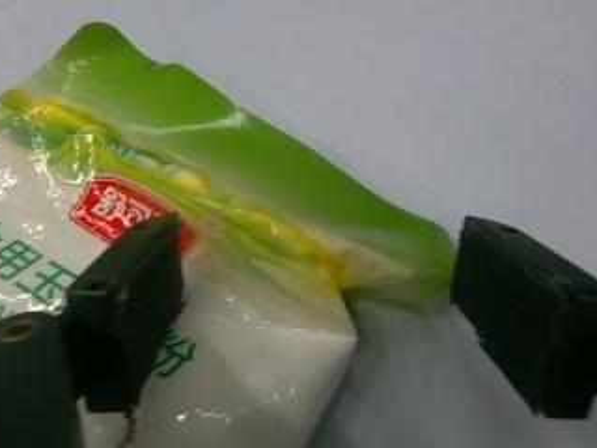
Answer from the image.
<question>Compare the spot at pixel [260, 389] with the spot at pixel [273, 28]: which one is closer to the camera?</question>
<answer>The spot at pixel [260, 389]</answer>
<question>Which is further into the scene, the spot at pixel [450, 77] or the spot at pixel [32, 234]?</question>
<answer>The spot at pixel [450, 77]</answer>
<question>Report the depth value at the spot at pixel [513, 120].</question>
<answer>0.160 m</answer>
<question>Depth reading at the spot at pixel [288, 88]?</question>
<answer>0.171 m</answer>
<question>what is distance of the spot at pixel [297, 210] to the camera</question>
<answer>0.119 m</answer>
